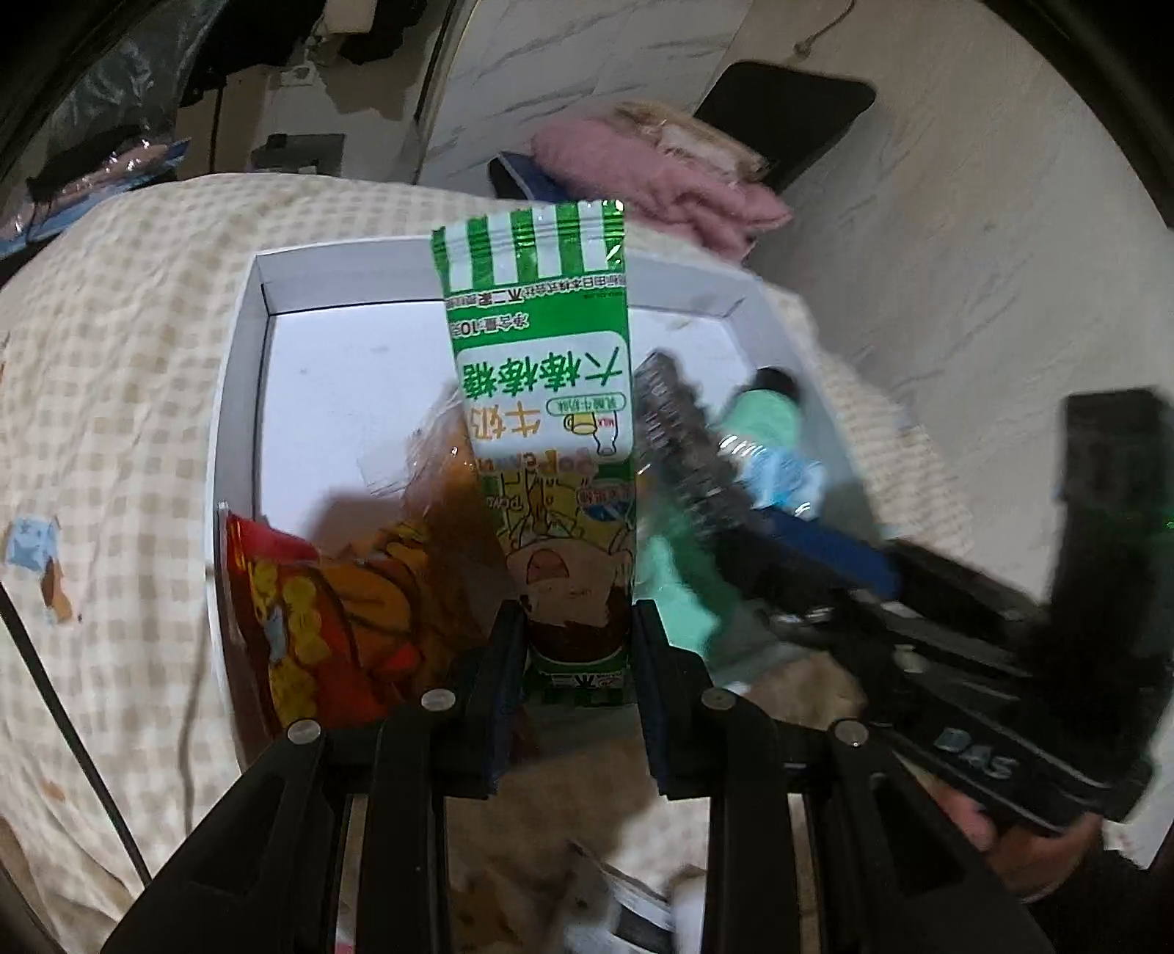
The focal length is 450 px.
Query: Tell me how far into the scene the long green packet at pixel (536,282) sits, measured from the camera. A rough figure will do.
Result: ~7 cm
Query: I'm wondering whether the long green packet at pixel (536,282) is less wide than 1 cm. Answer yes or no.
Result: No
